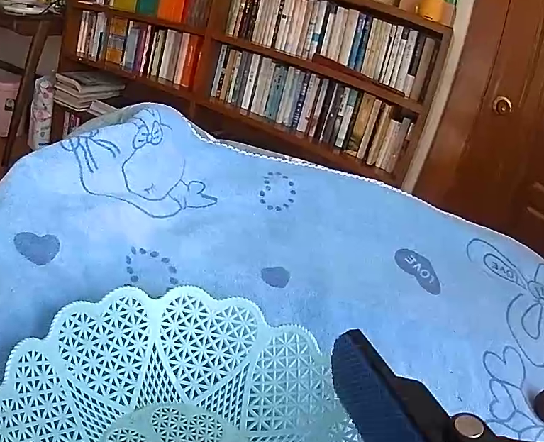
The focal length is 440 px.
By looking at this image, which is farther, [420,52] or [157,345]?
[420,52]

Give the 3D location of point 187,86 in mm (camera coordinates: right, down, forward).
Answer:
(-322, -539, 1666)

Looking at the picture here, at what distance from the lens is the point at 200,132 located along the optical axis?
0.60 m

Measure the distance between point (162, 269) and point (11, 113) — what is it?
225.6 centimetres

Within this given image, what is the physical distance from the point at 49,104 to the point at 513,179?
205.8 centimetres

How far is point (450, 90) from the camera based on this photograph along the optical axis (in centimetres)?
143.7

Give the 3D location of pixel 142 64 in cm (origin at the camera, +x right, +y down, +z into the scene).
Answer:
(-53.3, -67.5, 173.2)

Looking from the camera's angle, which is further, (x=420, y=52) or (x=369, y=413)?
(x=420, y=52)

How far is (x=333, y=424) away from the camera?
0.26 metres

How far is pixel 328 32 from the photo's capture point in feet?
4.55

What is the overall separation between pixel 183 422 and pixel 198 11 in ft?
5.39

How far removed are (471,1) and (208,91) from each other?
107.2 centimetres

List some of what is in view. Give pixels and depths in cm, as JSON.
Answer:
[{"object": "long wooden bookcase", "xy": [257, 53], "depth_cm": 151.0}]

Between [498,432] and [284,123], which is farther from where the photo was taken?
[284,123]

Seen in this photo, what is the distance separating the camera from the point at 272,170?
591mm

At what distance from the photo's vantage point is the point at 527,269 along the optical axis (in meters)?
0.63

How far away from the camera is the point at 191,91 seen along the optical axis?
5.385 feet

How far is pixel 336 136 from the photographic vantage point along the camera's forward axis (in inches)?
58.80
